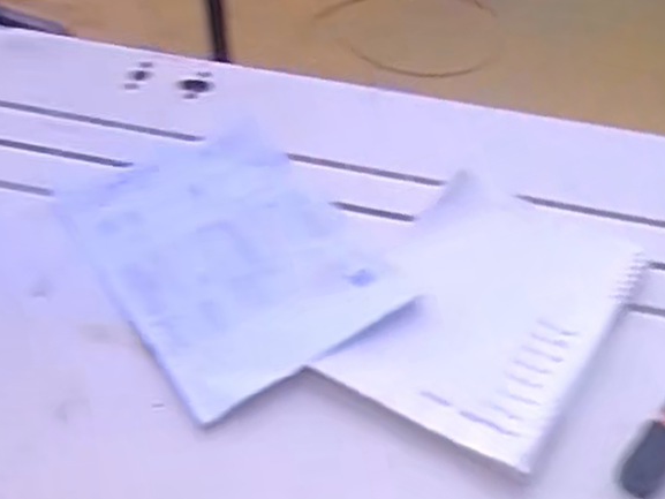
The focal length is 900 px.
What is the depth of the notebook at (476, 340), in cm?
75.1
